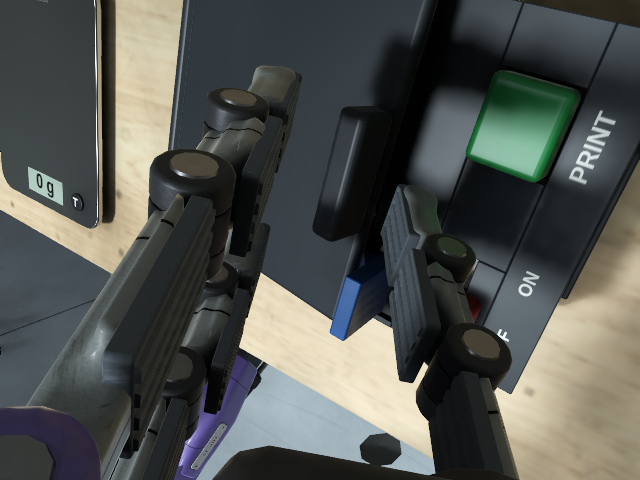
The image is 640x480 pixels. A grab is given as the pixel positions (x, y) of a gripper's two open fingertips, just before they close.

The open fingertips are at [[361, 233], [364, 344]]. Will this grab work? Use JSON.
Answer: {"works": false, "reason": "blocked"}

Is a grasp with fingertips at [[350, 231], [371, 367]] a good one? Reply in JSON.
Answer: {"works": false, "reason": "blocked"}

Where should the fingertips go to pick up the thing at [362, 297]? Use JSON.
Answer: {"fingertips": [[331, 284], [391, 318]]}

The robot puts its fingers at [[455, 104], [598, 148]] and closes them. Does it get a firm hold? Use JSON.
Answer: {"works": true}

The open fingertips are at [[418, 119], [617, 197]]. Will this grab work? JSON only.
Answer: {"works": false, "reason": "blocked"}

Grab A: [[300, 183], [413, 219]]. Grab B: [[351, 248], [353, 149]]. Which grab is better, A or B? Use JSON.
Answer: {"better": "A", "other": "finger_hits_object"}

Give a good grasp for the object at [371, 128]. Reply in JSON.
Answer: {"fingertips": [[326, 157], [398, 189]]}

